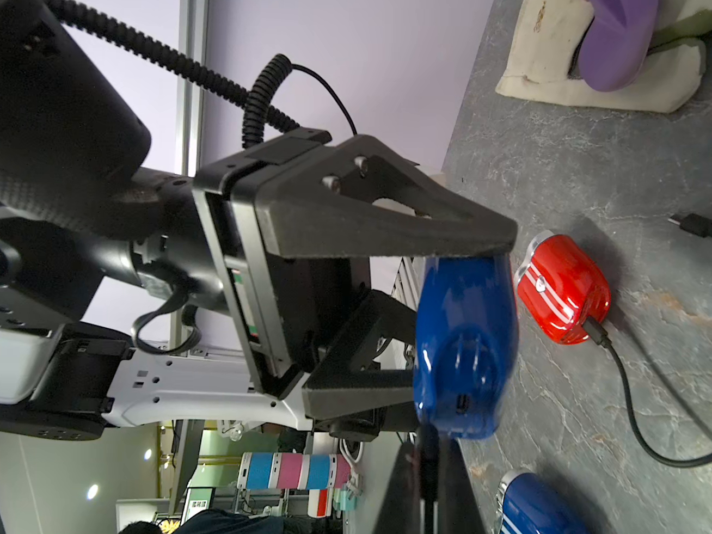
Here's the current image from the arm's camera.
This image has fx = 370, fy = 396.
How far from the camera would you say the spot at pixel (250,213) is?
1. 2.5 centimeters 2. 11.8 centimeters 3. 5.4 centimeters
2.
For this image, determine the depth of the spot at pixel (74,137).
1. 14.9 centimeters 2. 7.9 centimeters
1.
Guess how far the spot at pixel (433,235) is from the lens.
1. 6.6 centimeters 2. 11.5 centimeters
2.
